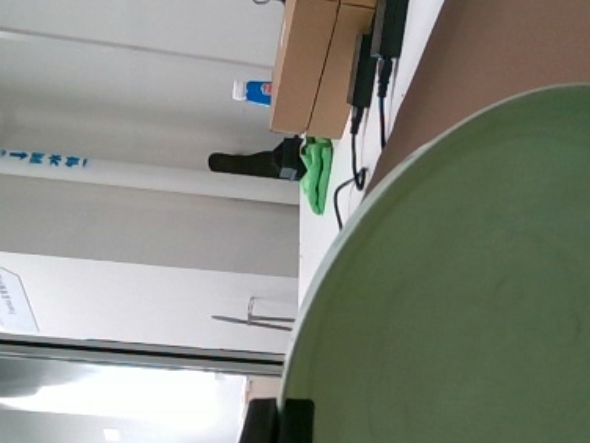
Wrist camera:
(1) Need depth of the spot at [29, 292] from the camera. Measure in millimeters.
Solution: 3044 millimeters.
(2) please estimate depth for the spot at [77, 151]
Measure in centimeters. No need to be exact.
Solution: 312 centimeters.
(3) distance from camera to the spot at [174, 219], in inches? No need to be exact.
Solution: 119 inches.
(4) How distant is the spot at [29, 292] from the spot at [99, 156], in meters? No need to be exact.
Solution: 0.76 meters.
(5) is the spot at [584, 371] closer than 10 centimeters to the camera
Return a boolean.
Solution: False
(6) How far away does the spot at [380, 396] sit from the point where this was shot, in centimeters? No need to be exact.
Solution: 18 centimeters.
